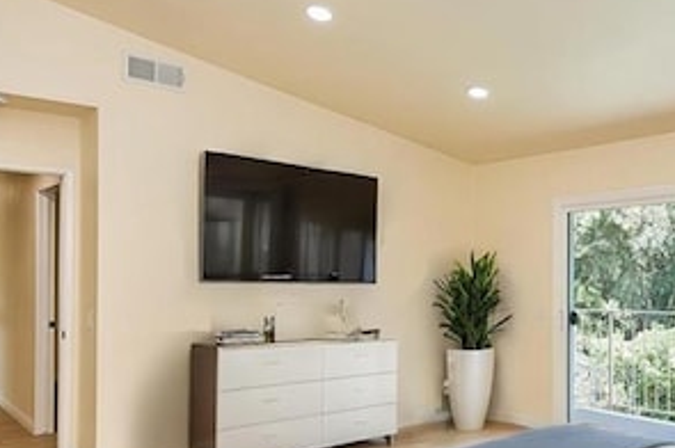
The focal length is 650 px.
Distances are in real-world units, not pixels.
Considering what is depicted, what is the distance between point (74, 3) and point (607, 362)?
14.8 feet

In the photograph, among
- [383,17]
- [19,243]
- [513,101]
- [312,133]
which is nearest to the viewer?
[383,17]

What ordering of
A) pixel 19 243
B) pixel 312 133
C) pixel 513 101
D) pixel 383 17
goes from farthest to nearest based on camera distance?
pixel 19 243 > pixel 312 133 > pixel 513 101 > pixel 383 17

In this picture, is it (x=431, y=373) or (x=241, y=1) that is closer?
(x=241, y=1)

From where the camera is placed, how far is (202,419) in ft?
14.4

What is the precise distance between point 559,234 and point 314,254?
2.03 m

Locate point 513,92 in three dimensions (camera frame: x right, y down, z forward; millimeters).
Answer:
(1207, -885, 4293)

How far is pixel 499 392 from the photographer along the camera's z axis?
5.65m

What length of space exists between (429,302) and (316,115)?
1906 millimetres

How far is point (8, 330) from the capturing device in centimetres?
712

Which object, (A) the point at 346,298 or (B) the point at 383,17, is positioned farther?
(A) the point at 346,298

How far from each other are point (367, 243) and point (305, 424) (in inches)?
59.4

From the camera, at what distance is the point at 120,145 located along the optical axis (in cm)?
454

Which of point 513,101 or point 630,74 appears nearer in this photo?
point 630,74

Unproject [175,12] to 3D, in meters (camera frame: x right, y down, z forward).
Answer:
(-0.91, -1.24, 4.20)

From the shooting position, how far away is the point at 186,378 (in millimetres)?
4712

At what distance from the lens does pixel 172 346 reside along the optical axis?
4.67 m

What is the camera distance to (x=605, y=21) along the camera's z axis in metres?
3.20

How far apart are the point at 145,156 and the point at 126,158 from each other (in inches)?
4.5

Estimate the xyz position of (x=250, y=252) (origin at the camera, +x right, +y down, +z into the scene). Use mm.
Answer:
(-569, 216, 4762)

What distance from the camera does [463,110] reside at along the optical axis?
4797 mm

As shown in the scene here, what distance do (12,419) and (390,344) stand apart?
373cm

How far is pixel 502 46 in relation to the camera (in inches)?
146
